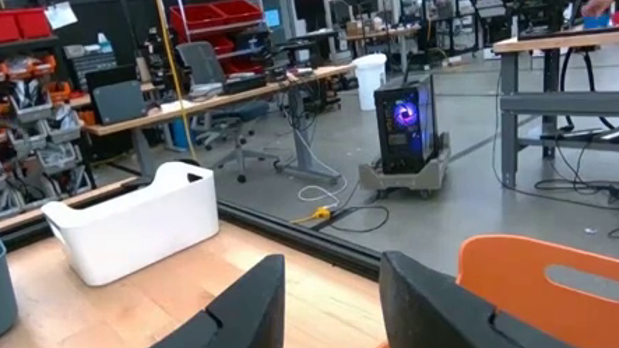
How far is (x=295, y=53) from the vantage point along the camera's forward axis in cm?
423.6

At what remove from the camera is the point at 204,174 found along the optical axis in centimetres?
60.4

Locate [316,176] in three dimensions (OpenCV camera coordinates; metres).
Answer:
(0.048, 0.025, 3.427)

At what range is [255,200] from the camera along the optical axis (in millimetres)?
3177

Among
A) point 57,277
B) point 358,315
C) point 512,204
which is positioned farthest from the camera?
point 512,204

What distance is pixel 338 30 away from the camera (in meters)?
5.267

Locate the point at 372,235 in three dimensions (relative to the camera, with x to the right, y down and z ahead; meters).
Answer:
(0.331, 0.329, 2.408)

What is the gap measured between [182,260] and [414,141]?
91.06 inches

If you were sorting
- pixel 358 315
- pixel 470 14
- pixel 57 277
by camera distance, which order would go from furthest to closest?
pixel 470 14, pixel 57 277, pixel 358 315

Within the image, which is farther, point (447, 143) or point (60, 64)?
point (447, 143)

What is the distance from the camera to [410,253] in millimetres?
2157

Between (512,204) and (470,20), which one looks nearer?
(512,204)

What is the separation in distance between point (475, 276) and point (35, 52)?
2.827 m

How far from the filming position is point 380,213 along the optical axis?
2.666 m

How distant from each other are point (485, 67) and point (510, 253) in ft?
18.732

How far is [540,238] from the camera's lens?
212.0 cm

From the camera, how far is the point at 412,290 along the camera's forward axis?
84mm

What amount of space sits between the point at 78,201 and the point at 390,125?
2.137 metres

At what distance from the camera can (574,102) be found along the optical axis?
7.326 feet

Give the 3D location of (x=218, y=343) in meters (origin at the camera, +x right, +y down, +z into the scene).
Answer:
(-0.013, 0.023, 0.061)

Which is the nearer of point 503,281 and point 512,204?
point 503,281

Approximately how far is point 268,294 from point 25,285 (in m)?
0.587

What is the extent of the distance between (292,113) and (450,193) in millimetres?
1207
